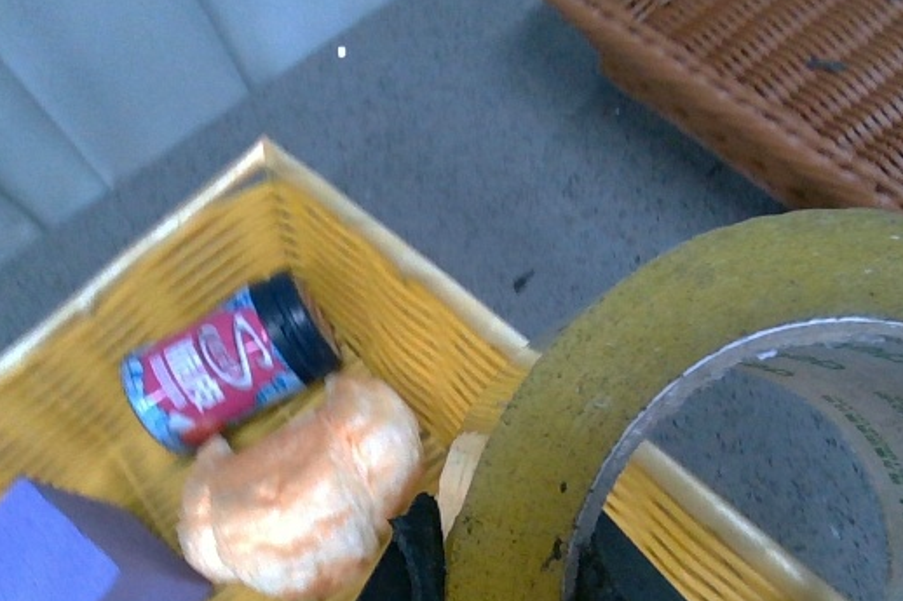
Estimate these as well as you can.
Along its longest axis, the small jar near (258, 349) measures 7.9 cm.
The small jar near (258, 349) has a depth from the camera of 26.1 cm.
The true width of the small jar near (258, 349) is 4.0 cm.
